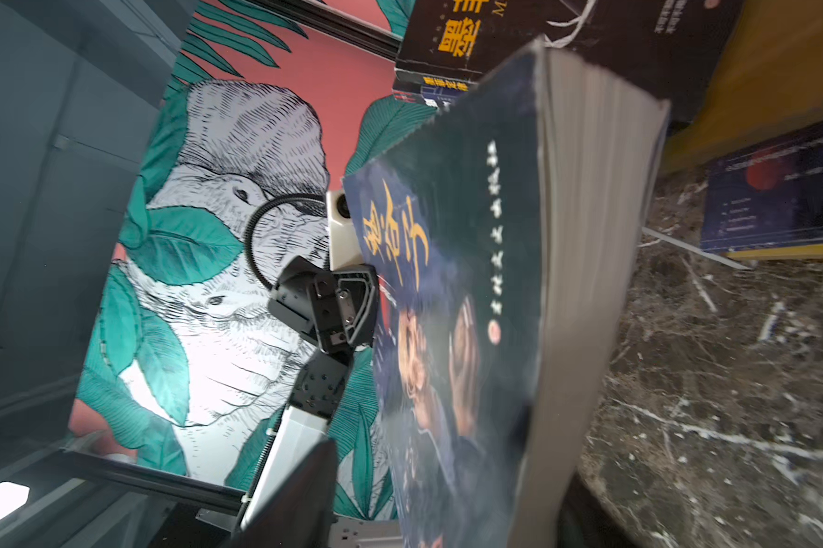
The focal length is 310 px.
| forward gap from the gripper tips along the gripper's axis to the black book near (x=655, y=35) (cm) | 17.3 |
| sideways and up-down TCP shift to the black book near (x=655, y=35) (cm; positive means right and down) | 13.8, -12.5 |
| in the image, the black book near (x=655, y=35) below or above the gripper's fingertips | above |
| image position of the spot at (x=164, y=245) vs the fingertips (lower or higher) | higher |
